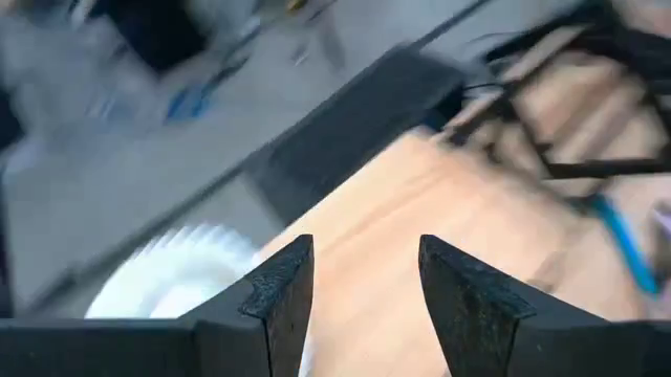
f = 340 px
Question: From this vantage point, how far off is the spot at pixel (21, 66)? A rough figure will do.
Answer: 263 cm

Question: Compare the depth of the spot at pixel (410, 236) and the spot at pixel (447, 254). Which is farther?
Answer: the spot at pixel (410, 236)

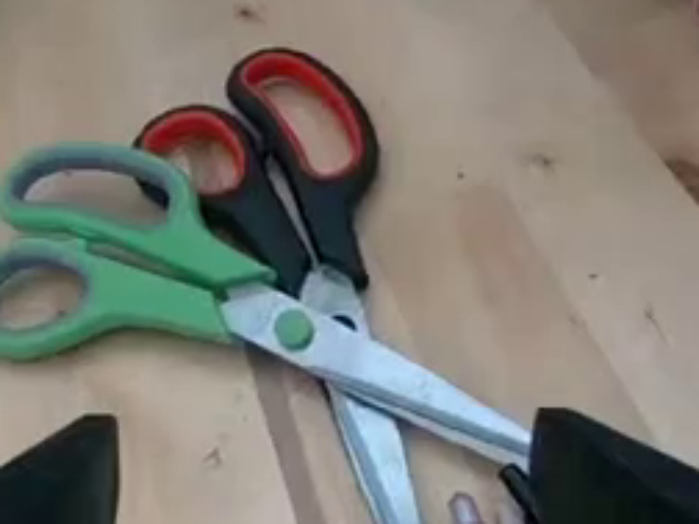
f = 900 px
Question: From this vantage point, how far off is the spot at pixel (489, 214)? A rough figure will do.
Answer: 27 cm

Question: Compare the depth of the spot at pixel (492, 311) and the spot at pixel (9, 503). Which is farther?
Answer: the spot at pixel (492, 311)

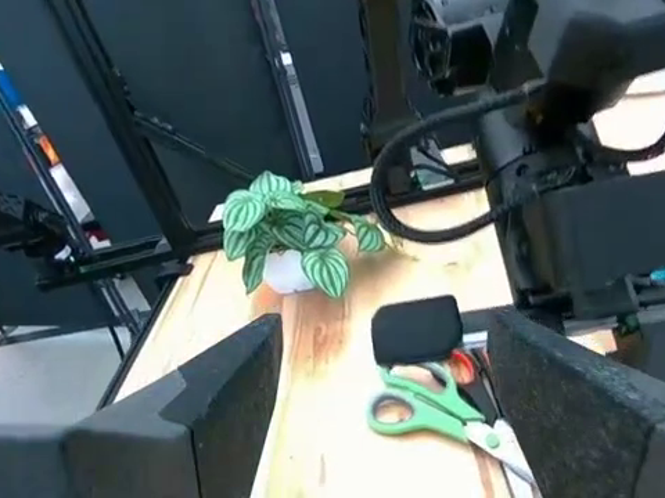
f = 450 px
Question: From this vantage point, how far off is the spot at pixel (370, 447)? A rough figure will do.
Answer: 36 cm

Question: Compare the depth of the spot at pixel (14, 46) and the spot at pixel (302, 328). Which is farther?
Answer: the spot at pixel (14, 46)

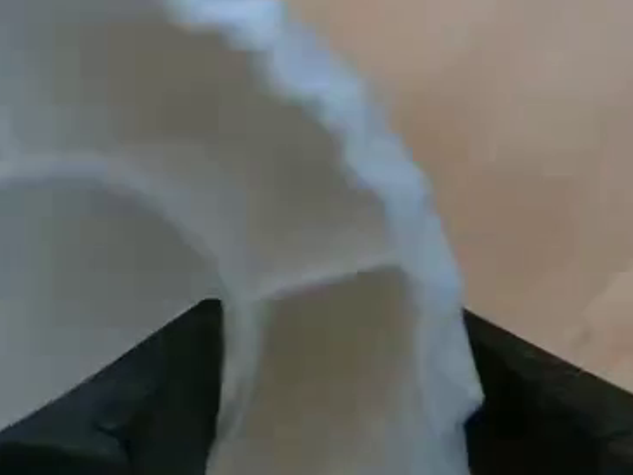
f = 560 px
Question: From this vantage point, how far off is the spot at pixel (597, 271)? A rough figure will do.
Answer: 32 cm

Question: Compare the depth of the spot at pixel (103, 422) and the spot at pixel (462, 91). Which is farther?
Answer: the spot at pixel (462, 91)

